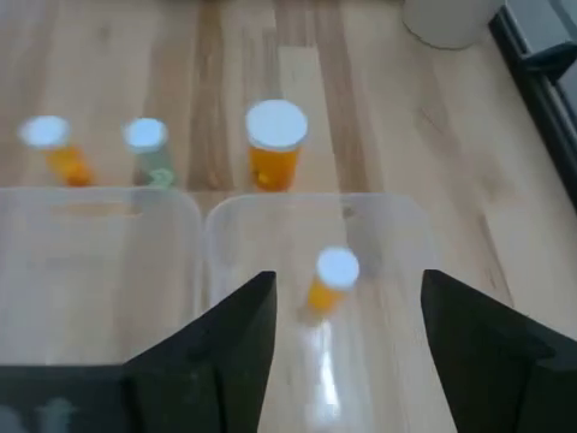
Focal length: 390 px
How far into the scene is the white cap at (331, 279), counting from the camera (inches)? Estimated at 9.2 inches.
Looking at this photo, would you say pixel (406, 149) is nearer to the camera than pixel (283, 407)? no
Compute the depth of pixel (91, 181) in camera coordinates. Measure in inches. The camera is 12.7 inches from pixel (91, 181).
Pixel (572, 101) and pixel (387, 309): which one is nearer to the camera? Going with pixel (387, 309).
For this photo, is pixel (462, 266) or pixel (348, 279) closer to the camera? Pixel (348, 279).
